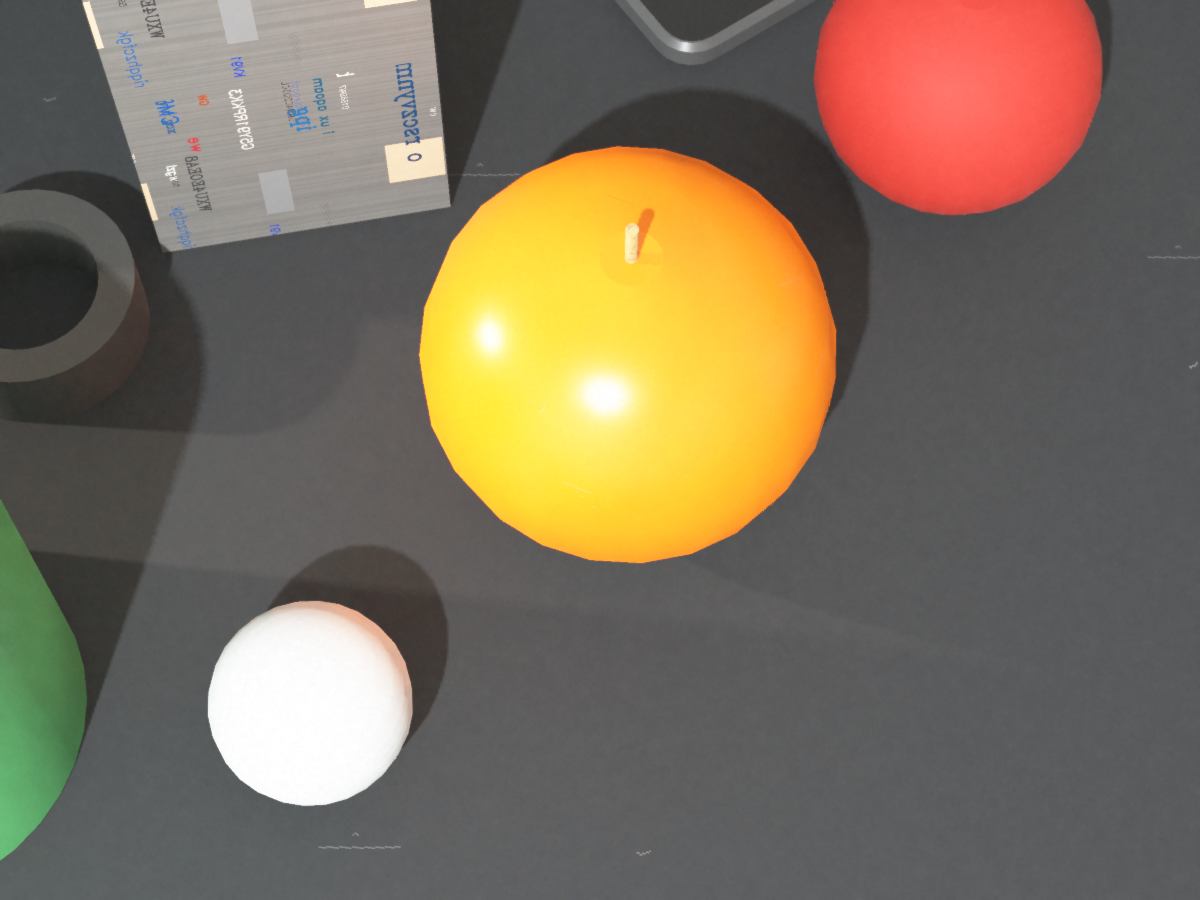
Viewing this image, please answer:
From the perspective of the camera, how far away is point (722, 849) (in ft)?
1.525

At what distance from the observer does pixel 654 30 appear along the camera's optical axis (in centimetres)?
54.3

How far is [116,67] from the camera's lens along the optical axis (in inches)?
18.10

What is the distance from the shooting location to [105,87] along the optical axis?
543 millimetres

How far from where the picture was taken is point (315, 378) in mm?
510

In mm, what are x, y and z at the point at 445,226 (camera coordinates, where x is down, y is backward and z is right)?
(-51, -528, -35)

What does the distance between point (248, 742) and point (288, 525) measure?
0.221 ft

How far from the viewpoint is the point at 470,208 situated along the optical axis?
0.530m

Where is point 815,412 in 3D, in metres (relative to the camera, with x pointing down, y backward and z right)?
(-0.007, -0.453, 0.042)

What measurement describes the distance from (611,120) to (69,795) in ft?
0.642

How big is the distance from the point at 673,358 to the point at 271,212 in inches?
5.01

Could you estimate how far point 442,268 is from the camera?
0.460 meters

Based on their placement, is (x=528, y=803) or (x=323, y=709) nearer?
(x=323, y=709)

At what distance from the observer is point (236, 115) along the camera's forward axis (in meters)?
0.482

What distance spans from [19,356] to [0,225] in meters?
0.033

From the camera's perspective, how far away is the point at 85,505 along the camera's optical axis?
1.630 ft

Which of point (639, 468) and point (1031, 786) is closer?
point (639, 468)

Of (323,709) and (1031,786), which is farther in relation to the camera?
(1031,786)

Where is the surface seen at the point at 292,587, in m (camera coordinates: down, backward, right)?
(0.029, -0.489, -0.065)

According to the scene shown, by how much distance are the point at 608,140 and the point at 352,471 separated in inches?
3.98

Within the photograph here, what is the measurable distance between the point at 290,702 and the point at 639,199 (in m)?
0.115
